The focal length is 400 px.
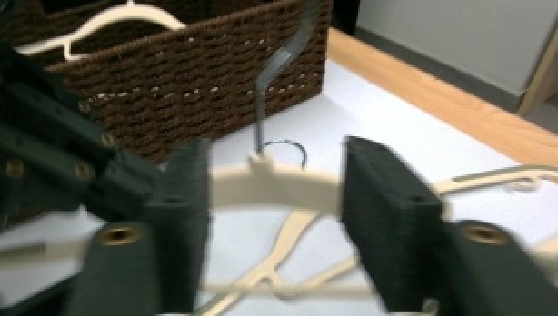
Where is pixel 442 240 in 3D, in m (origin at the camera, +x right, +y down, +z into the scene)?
(0.030, 0.015, 0.076)

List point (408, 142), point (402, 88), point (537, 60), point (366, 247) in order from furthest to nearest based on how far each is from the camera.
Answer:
1. point (537, 60)
2. point (402, 88)
3. point (408, 142)
4. point (366, 247)

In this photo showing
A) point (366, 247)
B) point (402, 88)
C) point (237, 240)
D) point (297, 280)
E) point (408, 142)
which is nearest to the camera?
point (366, 247)

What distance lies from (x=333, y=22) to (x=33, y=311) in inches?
59.76

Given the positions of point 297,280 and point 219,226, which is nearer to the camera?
point 297,280

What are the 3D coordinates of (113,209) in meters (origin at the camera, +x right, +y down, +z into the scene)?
(-0.063, 0.020, 0.147)

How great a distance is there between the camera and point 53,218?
31.6 cm

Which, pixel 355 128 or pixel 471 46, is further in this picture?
pixel 471 46

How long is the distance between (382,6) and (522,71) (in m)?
0.543

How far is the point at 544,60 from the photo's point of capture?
129.0 centimetres

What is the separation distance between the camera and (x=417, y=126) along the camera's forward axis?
1.342 feet

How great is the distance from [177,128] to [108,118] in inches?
2.53

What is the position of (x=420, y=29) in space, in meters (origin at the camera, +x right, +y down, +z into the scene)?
(0.525, -0.480, 1.505)

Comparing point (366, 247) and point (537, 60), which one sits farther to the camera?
point (537, 60)

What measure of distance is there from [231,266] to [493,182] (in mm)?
227

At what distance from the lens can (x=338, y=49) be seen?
56.6cm

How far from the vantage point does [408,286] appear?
0.264ft

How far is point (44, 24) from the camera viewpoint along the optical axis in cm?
45.8

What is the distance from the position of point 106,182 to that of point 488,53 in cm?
151.0

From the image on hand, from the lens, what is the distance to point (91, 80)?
10.99 inches

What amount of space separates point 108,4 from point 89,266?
525 millimetres

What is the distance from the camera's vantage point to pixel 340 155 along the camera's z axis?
1.238ft

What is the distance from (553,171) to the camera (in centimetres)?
35.4
